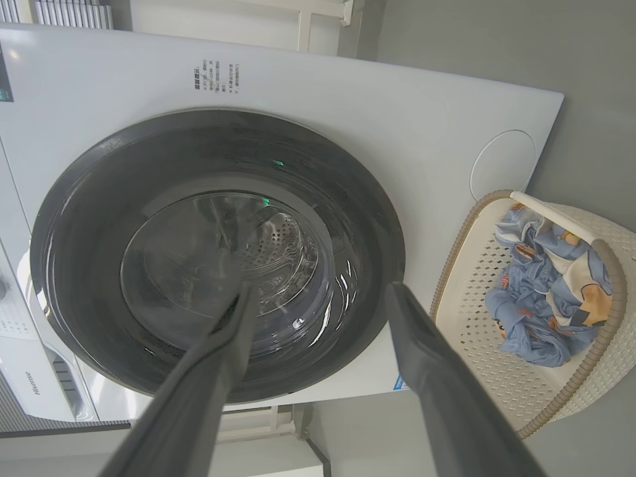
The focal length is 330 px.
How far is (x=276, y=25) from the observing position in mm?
1184

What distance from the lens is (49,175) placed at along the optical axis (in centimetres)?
36.0

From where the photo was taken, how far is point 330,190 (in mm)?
397

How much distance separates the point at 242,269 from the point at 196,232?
9.2cm

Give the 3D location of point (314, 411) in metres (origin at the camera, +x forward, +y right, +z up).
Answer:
(1.815, -0.024, -1.009)

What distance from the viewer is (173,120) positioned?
318 millimetres

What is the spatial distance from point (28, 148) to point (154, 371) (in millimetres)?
340

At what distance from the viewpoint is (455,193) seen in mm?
481

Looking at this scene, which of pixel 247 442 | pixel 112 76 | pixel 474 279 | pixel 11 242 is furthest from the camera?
pixel 247 442

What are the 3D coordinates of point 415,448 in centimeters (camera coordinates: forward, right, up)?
(82.8, 26.0, -56.4)

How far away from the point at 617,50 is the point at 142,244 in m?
0.650

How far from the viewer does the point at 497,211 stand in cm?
44.9

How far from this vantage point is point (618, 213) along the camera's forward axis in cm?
40.4

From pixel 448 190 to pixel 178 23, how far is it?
1134mm

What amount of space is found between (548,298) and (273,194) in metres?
0.379

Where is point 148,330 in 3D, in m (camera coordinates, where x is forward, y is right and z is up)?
(0.468, -0.253, -0.138)

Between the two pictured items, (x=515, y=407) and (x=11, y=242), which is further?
(x=515, y=407)

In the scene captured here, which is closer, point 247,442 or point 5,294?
point 5,294

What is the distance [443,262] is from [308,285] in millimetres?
225

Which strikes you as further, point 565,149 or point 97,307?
point 565,149

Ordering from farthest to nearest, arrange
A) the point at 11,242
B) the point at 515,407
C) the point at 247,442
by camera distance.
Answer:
the point at 247,442 > the point at 515,407 > the point at 11,242

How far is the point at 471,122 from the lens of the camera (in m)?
0.441

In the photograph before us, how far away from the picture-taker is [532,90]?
1.457ft
